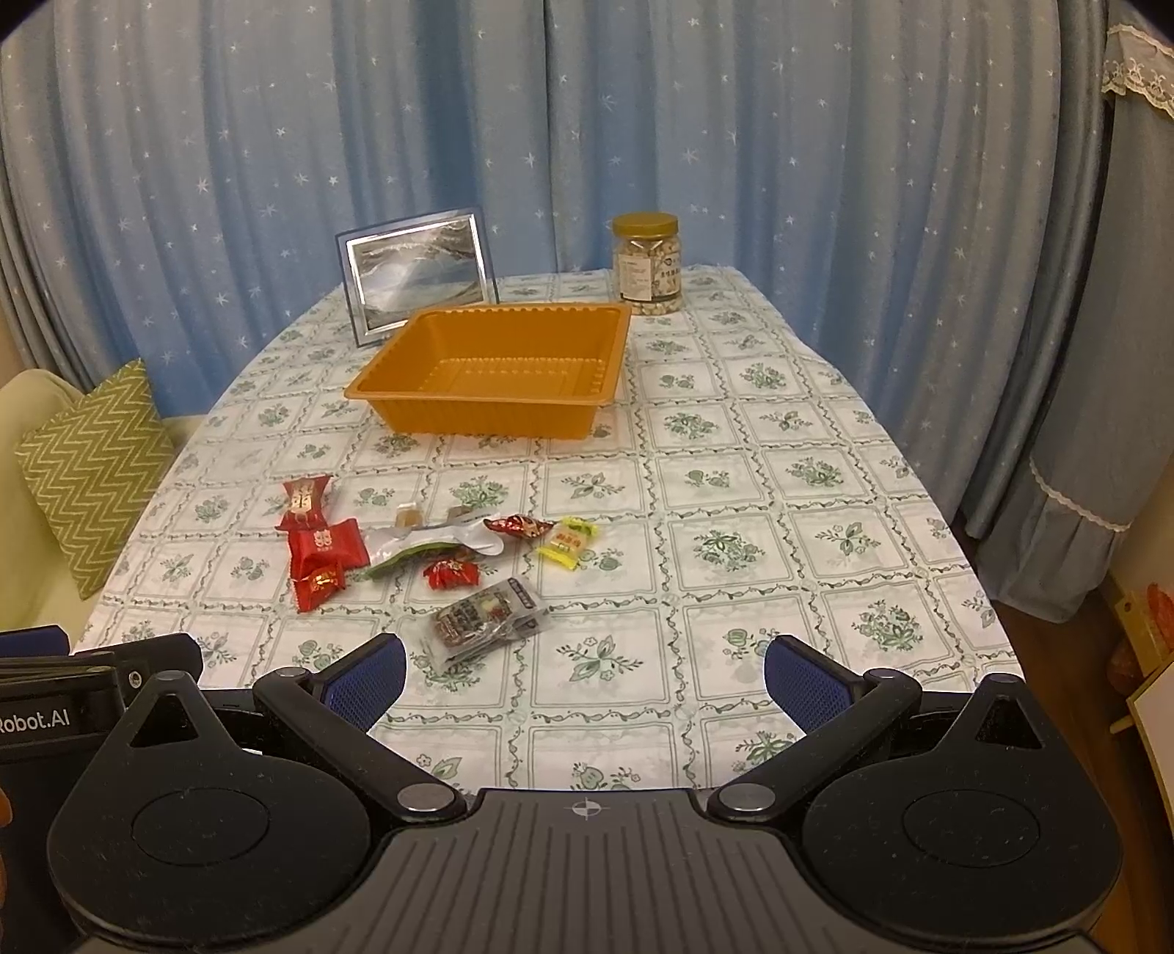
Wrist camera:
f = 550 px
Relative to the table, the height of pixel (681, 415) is 0.000 metres.
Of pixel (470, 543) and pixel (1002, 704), pixel (470, 543) is lower.
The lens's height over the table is 0.300 metres.
